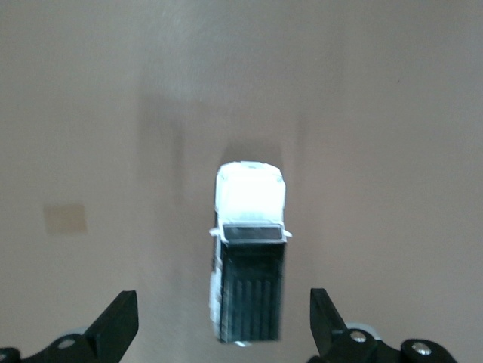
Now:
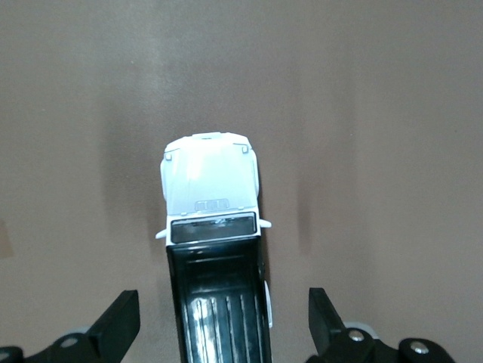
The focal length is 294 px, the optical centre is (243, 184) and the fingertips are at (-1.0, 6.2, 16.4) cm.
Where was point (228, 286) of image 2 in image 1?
[260, 274]
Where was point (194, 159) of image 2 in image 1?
[243, 182]
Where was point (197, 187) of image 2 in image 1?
[242, 202]
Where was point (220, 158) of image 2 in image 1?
[261, 183]
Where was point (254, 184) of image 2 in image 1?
[282, 204]
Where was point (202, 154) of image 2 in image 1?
[249, 179]
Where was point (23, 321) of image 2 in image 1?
[86, 286]
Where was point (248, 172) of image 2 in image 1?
[279, 195]
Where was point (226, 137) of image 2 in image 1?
[265, 167]
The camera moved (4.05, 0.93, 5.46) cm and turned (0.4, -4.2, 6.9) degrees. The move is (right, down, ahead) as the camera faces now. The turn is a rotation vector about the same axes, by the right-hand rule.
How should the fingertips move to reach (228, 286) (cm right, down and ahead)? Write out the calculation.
In image 1: (260, 274)
Lens distortion: small
Corrected for the turn = (260, 274) rotated by (-0.4, 4.2, -6.9) degrees = (293, 273)
Disparity in x = 293 − 228 = 65 px
Pixels from centre = 293 − 243 = 50 px
Depth = (focal length × move right − pixels from centre × move ahead) ÷ disparity = (294 × 4.05 − 50 × 5.46) ÷ 65 = (1190.7 − 273) ÷ 65 = 917.7 ÷ 65 = 14.1 cm
Right of the camera = (x − centre x) × depth ÷ focal length = (228 − 243) × 14.1 ÷ 294 = -0.7 cm
Down from the camera = (y − centre y) × depth ÷ focal length = (286 − 184) × 14.1 ÷ 294 = 4.9 cm
From the fingertips = (right, down, depth) − fingertips = (-0.7, 4.9, 14.1) − (-1.0, 6.2, 16.4) = (0.3, -1.3, -2.3) cm
Between the fingers? maybe
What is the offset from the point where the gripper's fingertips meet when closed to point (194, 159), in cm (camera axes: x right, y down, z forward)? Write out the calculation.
In image 1: (243, 182)
Lens distortion: small
Corrected for the turn = (243, 182) rotated by (-0.4, 4.2, -6.9) degrees = (264, 183)
Disparity in x = 264 − 194 = 70 px
Pixels from centre = 264 − 243 = 21 px
Depth = (focal length × move right − pixels from centre × move ahead) ÷ disparity = (294 × 4.05 − 21 × 5.46) ÷ 70 = (1190.7 − 114.66) ÷ 70 = 1076.04 ÷ 70 = 15.4 cm
Right of the camera = (x − centre x) × depth ÷ focal length = (194 − 243) × 15.4 ÷ 294 = -2.6 cm
Down from the camera = (y − centre y) × depth ÷ focal length = (159 − 184) × 15.4 ÷ 294 = -1.3 cm
From the fingertips = (right, down, depth) − fingertips = (-2.6, -1.3, 15.4) − (-1.0, 6.2, 16.4) = (-1.6, -7.5, -1.0) cm
Between the fingers? no
